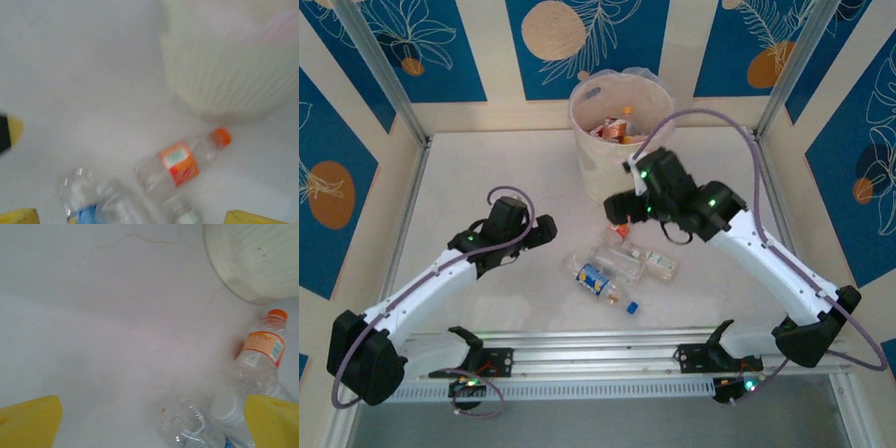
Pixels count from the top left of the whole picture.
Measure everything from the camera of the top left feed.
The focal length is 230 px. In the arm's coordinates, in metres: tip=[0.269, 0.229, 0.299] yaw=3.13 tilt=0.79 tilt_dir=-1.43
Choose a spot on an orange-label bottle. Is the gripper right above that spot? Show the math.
Orange-label bottle: pixel (178, 162)
Going straight down, the gripper lands at: (156, 214)
Error right in the picture ≈ 0.034 m
Error up in the picture ≈ 0.071 m
Picture right, in the arm's axes = (cos(yaw), sin(yaw)) = (cos(3.13), sin(3.13)) = (-1.000, 0.012)
Picture up, in the arm's axes = (-sin(yaw), cos(yaw)) = (-0.012, -1.000)
Move = error right × picture right + error up × picture up = 0.034 × (-1.000, 0.012) + 0.071 × (-0.012, -1.000) = (-0.035, -0.071) m
New position = tip + move = (0.269, 0.229) + (-0.035, -0.071) = (0.234, 0.158) m
Length of the move = √((-0.035)² + (-0.071)²) = 0.079 m
Lined up (within 0.02 m)? 0.079 ≥ 0.02, so no
